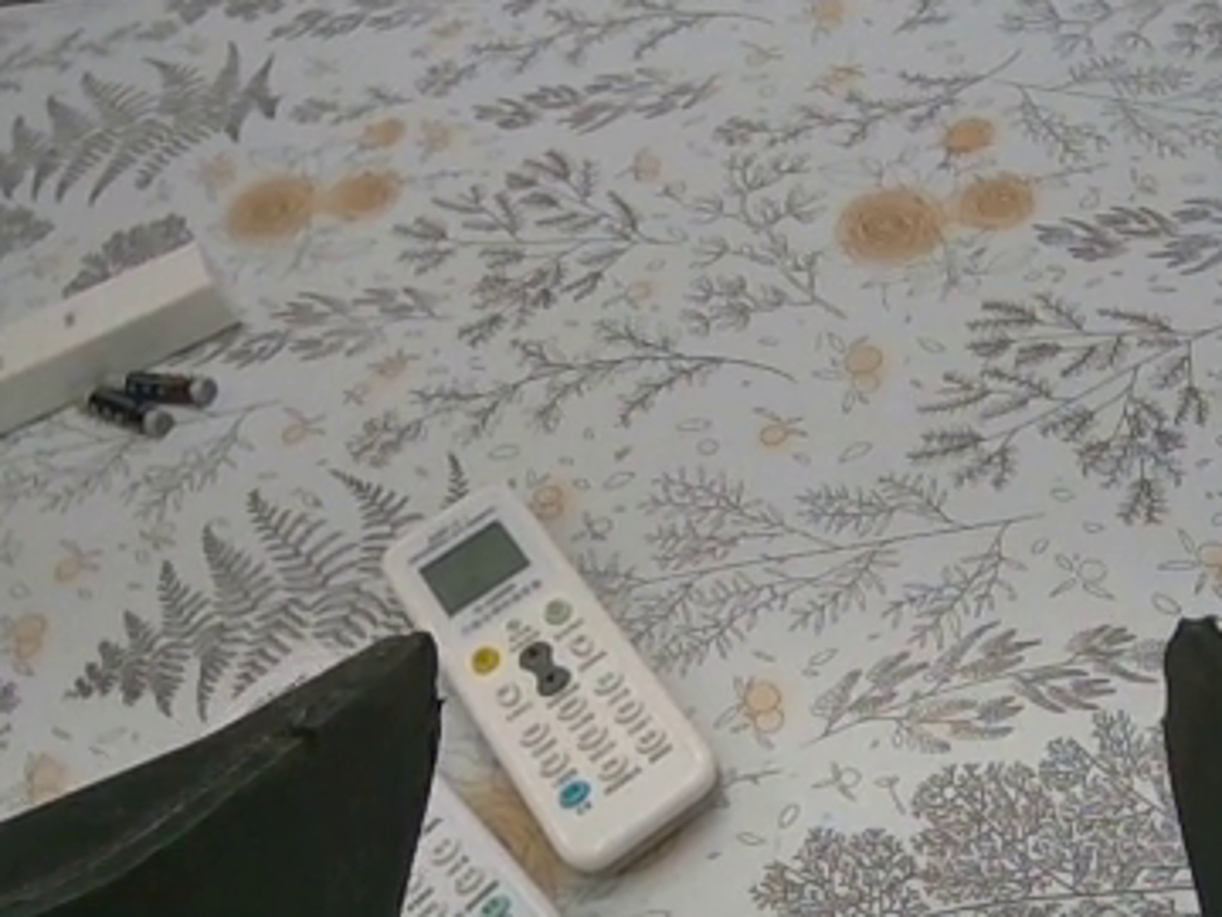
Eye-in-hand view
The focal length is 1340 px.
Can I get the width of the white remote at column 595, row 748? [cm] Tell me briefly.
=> 4.7 centimetres wide.
